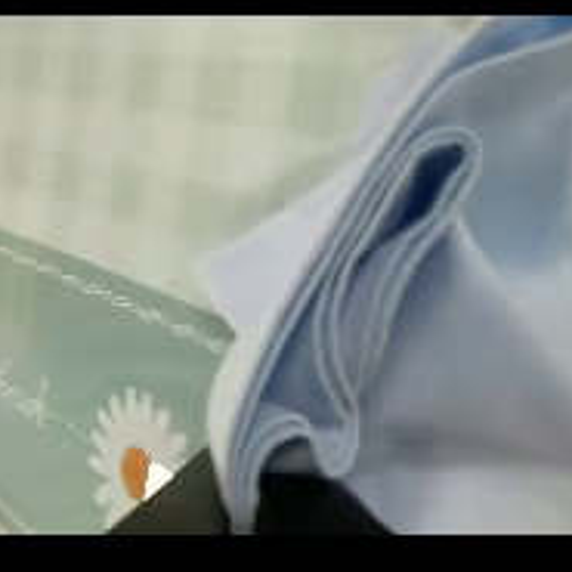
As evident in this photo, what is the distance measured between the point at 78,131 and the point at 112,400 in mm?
224

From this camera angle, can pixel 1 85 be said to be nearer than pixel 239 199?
No

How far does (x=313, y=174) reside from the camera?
418mm

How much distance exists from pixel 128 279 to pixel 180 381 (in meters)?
0.095

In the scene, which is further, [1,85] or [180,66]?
[1,85]

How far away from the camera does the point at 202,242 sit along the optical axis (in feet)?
1.574

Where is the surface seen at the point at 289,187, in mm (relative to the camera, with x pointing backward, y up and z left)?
(-429, 59, -2)

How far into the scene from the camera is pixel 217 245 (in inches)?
18.39

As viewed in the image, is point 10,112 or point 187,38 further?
point 10,112

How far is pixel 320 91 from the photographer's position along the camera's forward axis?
416mm

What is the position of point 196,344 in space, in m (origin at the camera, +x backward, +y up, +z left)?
(-0.483, -0.040, 0.062)

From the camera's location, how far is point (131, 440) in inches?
20.84

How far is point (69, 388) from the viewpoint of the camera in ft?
1.920

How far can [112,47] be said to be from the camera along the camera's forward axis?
21.52 inches

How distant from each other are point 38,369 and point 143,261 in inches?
7.00

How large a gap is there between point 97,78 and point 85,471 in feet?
1.047

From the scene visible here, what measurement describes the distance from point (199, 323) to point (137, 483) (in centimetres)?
14.2

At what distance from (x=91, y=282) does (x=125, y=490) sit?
6.58 inches

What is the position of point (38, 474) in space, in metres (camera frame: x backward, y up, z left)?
(-0.620, -0.170, 0.222)

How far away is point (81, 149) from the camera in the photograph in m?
0.579

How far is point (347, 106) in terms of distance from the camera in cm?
40.3
